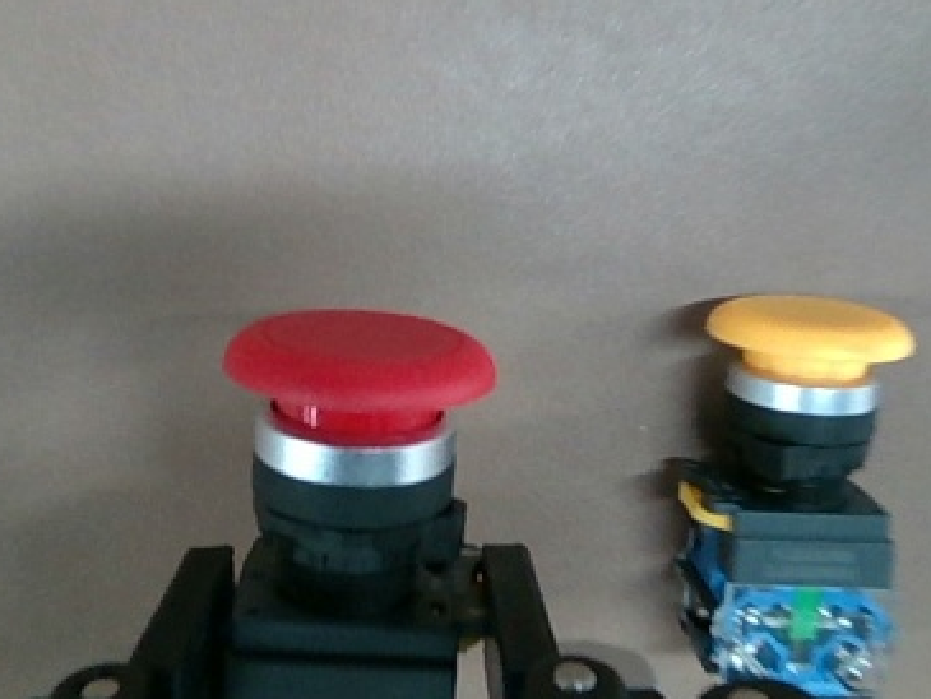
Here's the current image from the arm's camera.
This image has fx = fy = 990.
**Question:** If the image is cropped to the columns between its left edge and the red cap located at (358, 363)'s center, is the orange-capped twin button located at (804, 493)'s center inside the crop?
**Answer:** no

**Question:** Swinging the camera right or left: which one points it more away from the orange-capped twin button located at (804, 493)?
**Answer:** left

